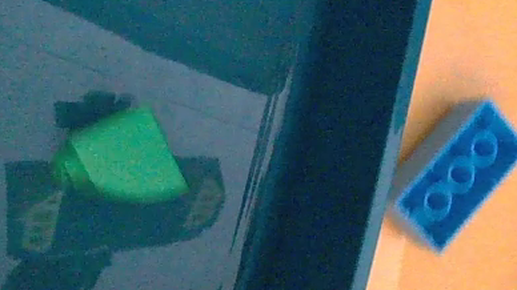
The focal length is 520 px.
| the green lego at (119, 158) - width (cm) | 3.3 |
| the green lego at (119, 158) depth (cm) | 17.4 |
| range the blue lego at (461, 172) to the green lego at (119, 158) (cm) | 14.7 |
